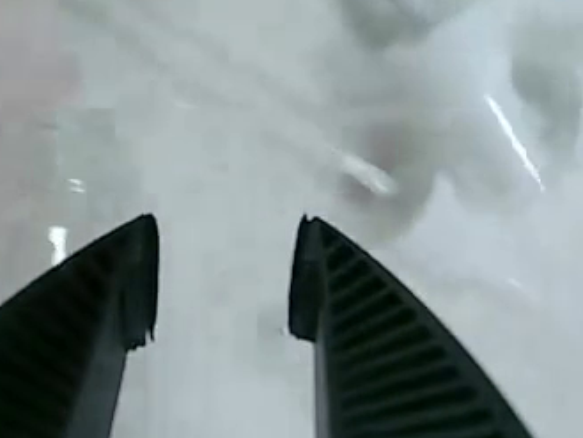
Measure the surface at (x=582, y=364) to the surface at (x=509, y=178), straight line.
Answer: The real-world distance between the surface at (x=582, y=364) and the surface at (x=509, y=178) is approximately 75 millimetres.
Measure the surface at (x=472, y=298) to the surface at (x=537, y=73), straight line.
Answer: The real-world distance between the surface at (x=472, y=298) and the surface at (x=537, y=73) is approximately 62 millimetres.
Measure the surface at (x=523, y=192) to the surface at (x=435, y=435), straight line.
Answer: The real-world distance between the surface at (x=523, y=192) and the surface at (x=435, y=435) is approximately 112 millimetres.
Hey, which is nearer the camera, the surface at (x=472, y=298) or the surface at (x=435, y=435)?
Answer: Between the surface at (x=472, y=298) and the surface at (x=435, y=435), the one closer to the camera is the surface at (x=435, y=435).
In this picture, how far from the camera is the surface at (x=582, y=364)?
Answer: The estimated depth of the surface at (x=582, y=364) from the camera is 238 millimetres.
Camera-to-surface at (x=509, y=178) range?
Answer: The surface at (x=509, y=178) appears at a camera distance of 190 millimetres.
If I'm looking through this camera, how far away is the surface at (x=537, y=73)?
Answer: The estimated depth of the surface at (x=537, y=73) from the camera is 195 millimetres.
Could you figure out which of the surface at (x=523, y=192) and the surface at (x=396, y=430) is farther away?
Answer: For the surface at (x=523, y=192) versus the surface at (x=396, y=430), the deeper object is the surface at (x=523, y=192).
